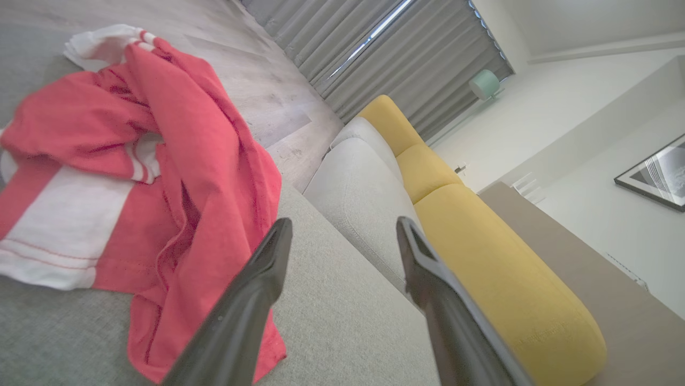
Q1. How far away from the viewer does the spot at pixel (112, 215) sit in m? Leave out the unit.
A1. 0.14

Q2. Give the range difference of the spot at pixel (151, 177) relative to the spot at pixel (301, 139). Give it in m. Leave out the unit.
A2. -1.60

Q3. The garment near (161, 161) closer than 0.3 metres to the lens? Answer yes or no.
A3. yes

